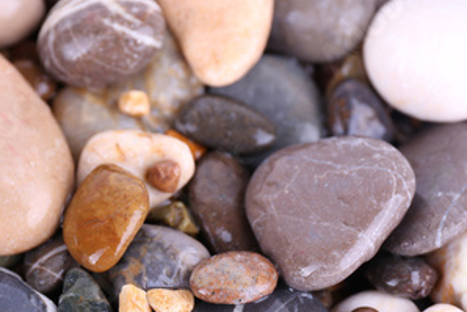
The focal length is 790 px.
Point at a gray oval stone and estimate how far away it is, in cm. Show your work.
Location: (328, 207)
Edges: (262, 248), (405, 159)
Span in the image = √((405 − 262)² + (248 − 159)²) = 168 px
True span ≈ 3.1 cm
Depth = focal length × true span / span in the image = 790 × 3.1 / 168 = 14.6 cm
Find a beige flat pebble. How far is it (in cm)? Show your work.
Location: (137, 157)
Edges: (83, 148), (195, 166)
Span in the image = √((195 − 83)² + (166 − 148)²) = 113 px
True span ≈ 2.2 cm
Depth = focal length × true span / span in the image = 790 × 2.2 / 113 = 15.4 cm
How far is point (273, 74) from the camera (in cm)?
16.8
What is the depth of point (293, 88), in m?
0.17
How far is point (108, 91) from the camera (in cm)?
16.3
